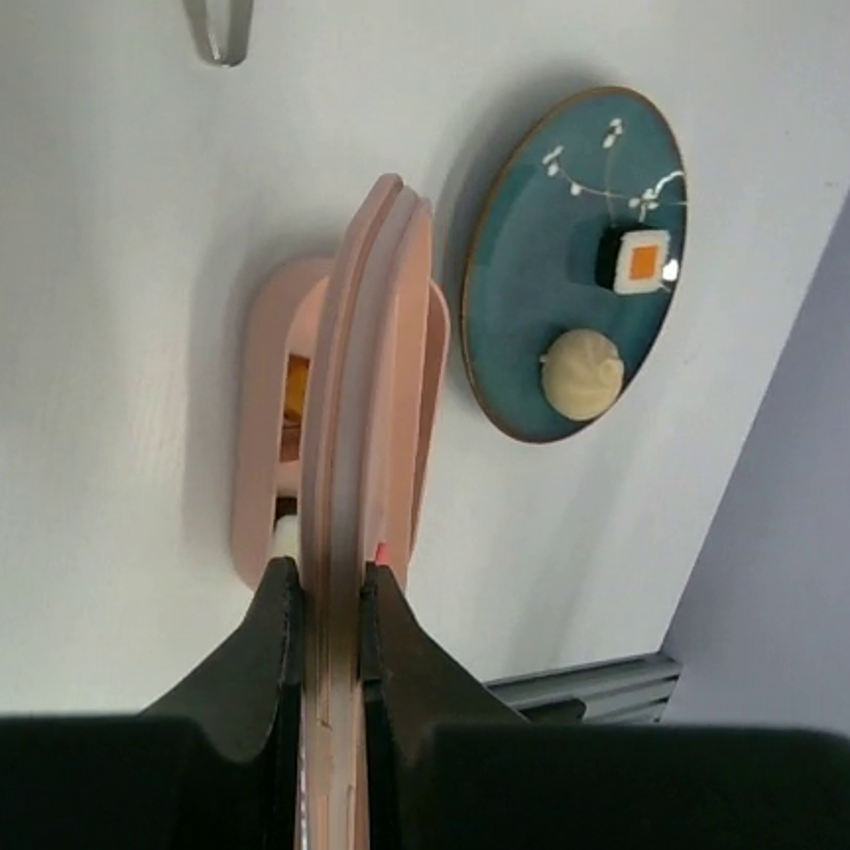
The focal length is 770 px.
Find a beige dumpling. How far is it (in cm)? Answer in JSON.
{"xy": [581, 374], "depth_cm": 48.8}
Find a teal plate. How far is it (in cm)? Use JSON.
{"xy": [581, 178], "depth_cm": 46.7}
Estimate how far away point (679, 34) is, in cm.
49.0
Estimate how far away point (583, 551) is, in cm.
65.1
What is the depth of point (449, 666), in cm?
9.3
